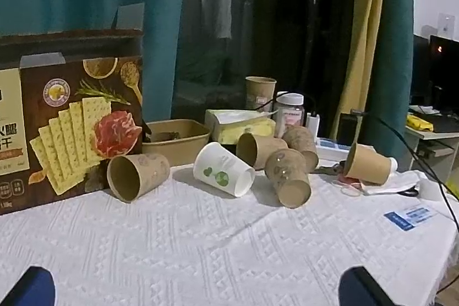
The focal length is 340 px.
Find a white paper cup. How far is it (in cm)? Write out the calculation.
Location: (222, 169)
Edge pixels: (197, 156), (252, 182)
Size in pixels = √((252 - 197)² + (182 - 156)²) = 61 px
Physical size ≈ 10.1 cm
Depth = focal length × physical size / size in pixels = 340 × 10.1 / 61 = 56.3 cm
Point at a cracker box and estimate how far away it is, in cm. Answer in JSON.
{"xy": [32, 115], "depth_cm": 43.7}
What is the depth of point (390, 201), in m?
0.55
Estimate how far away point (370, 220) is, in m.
0.49
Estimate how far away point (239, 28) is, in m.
1.39
